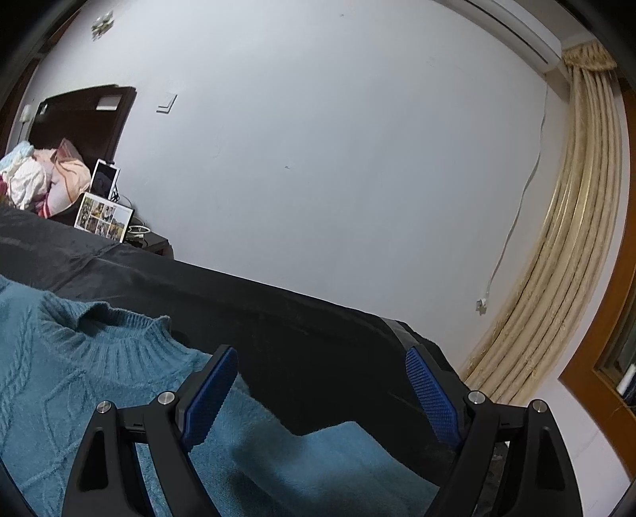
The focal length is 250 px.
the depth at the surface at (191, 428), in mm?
The surface at (191, 428) sits 62 mm from the camera.
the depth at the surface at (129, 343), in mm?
The surface at (129, 343) sits 182 mm from the camera.
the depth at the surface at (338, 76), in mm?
The surface at (338, 76) sits 680 mm from the camera.
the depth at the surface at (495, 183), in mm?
The surface at (495, 183) sits 787 mm from the camera.
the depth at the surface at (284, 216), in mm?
The surface at (284, 216) sits 849 mm from the camera.
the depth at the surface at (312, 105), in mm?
The surface at (312, 105) sits 722 mm from the camera.
